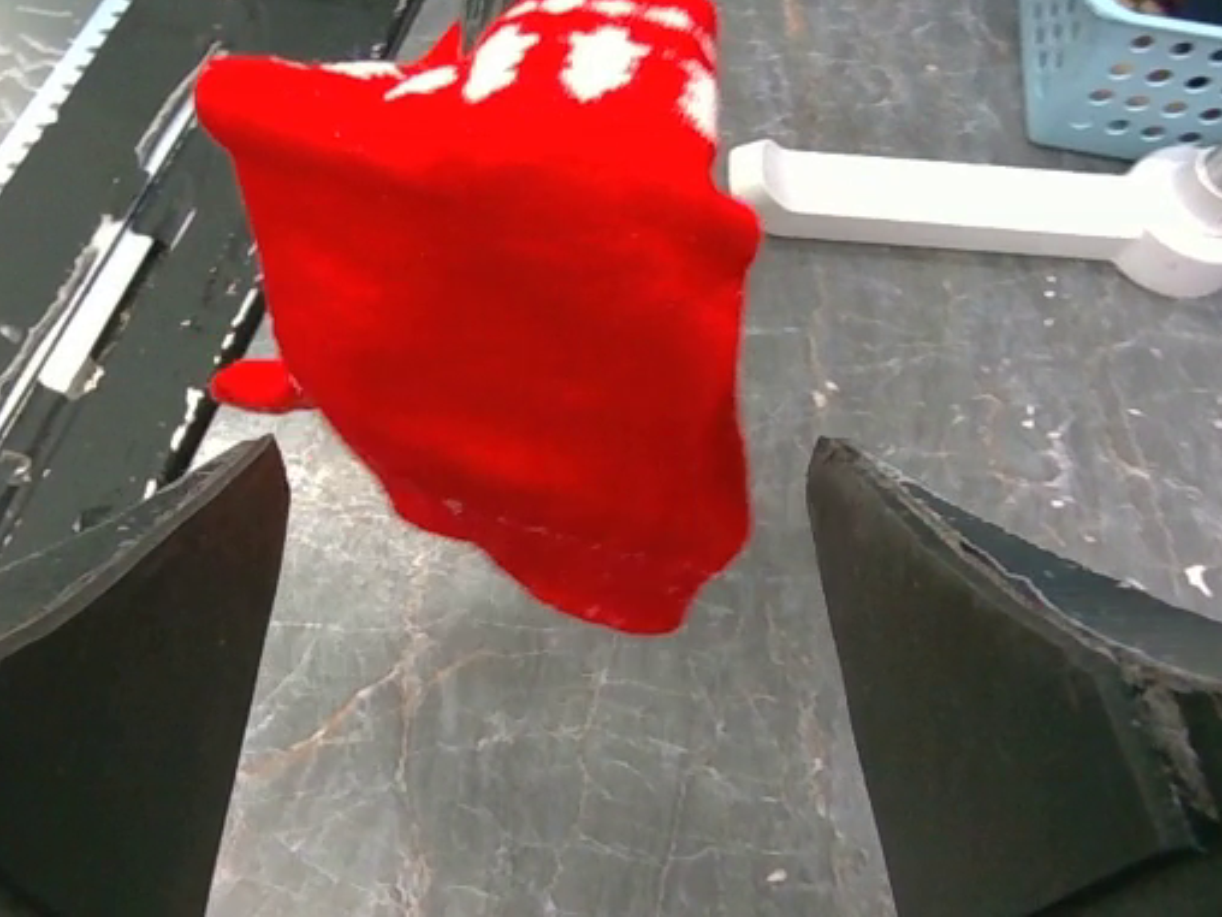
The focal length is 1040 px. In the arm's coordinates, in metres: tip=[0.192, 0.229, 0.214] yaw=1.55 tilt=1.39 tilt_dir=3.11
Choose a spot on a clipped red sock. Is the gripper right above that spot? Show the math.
Clipped red sock: at (508, 244)
Going straight down, the gripper lands at: (546, 459)
Error right in the image ≈ -0.006 m
Error up in the image ≈ 0.016 m
Image right, in the arm's axes = (cos(yaw), sin(yaw)) = (cos(1.55), sin(1.55)) = (0.021, 1.000)
Image up, in the arm's axes = (-sin(yaw), cos(yaw)) = (-1.000, 0.021)
Move = error right × image right + error up × image up = -0.006 × (0.021, 1.000) + 0.016 × (-1.000, 0.021) = (-0.016, -0.006) m
New position = tip + move = (0.192, 0.229) + (-0.016, -0.006) = (0.176, 0.223) m
Length of the move = √((-0.016)² + (-0.006)²) = 0.017 m
Lined up (within 0.02 m)? 0.017 < 0.02, so yes
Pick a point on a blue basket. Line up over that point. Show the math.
Blue basket: at (1139, 80)
Going straight down, the gripper lands at: (546, 459)
Error right in the image ≈ 0.240 m
Error up in the image ≈ 0.226 m
Image right, in the arm's axes = (cos(yaw), sin(yaw)) = (cos(1.55), sin(1.55)) = (0.021, 1.000)
Image up, in the arm's axes = (-sin(yaw), cos(yaw)) = (-1.000, 0.021)
Move = error right × image right + error up × image up = 0.240 × (0.021, 1.000) + 0.226 × (-1.000, 0.021) = (-0.221, 0.245) m
New position = tip + move = (0.192, 0.229) + (-0.221, 0.245) = (-0.029, 0.474) m
Length of the move = √((-0.221)² + 0.245²) = 0.330 m
Lined up to begin with (within 0.02 m)? 0.330 ≥ 0.02, so no
